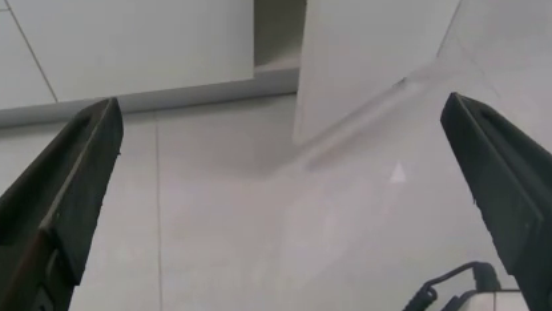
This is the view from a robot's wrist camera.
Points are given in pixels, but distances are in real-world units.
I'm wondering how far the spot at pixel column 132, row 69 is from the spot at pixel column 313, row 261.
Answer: Approximately 48.5 centimeters.
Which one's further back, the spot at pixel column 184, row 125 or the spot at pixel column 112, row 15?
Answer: The spot at pixel column 184, row 125.
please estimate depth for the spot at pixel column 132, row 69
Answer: Approximately 81.5 centimeters.
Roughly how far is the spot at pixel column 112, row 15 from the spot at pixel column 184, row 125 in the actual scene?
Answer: Approximately 30.8 centimeters.
